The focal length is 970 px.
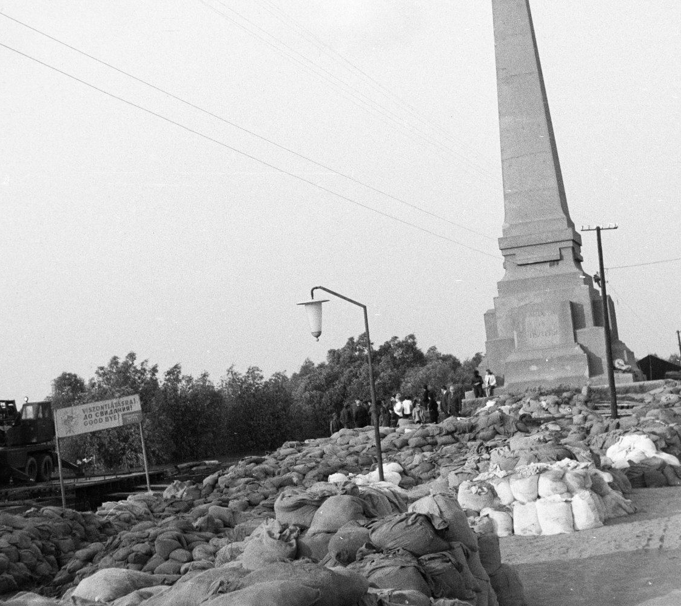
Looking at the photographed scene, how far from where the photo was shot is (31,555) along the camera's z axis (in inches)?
474

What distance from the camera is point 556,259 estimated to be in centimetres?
2673

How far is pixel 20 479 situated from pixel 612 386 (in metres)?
14.3

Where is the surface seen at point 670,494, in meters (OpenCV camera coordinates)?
(4.15, 2.42, 12.59)

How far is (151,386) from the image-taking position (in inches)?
1559

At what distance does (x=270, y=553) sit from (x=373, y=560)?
88 cm

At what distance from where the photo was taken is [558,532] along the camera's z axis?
10.2 metres

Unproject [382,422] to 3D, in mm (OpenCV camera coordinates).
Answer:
(1223, 3458, 28452)

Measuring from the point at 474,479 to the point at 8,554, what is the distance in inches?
228

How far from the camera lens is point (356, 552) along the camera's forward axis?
702 centimetres

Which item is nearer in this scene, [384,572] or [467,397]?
[384,572]

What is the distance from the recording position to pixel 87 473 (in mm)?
28779

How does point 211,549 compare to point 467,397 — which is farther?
point 467,397

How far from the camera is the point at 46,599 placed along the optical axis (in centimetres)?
564

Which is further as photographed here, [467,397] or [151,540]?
[467,397]

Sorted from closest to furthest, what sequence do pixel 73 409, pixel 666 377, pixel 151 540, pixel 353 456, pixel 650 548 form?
pixel 650 548 < pixel 151 540 < pixel 73 409 < pixel 353 456 < pixel 666 377

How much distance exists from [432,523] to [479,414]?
1536cm

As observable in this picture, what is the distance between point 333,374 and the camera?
174 ft

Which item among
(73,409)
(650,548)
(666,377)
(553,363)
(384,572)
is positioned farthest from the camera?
(666,377)

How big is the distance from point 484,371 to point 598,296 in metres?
4.65

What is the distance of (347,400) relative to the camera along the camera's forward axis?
5009 centimetres

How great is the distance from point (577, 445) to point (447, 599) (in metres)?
9.56

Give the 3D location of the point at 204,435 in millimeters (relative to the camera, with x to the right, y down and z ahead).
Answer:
(-5703, 5558, 40713)
